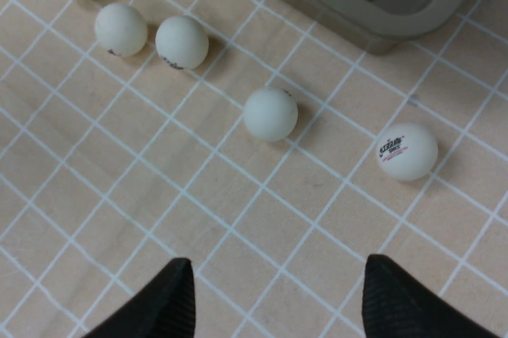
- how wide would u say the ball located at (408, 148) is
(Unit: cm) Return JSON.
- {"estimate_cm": 3.9}
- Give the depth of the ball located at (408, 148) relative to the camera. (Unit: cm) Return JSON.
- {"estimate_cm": 27.8}
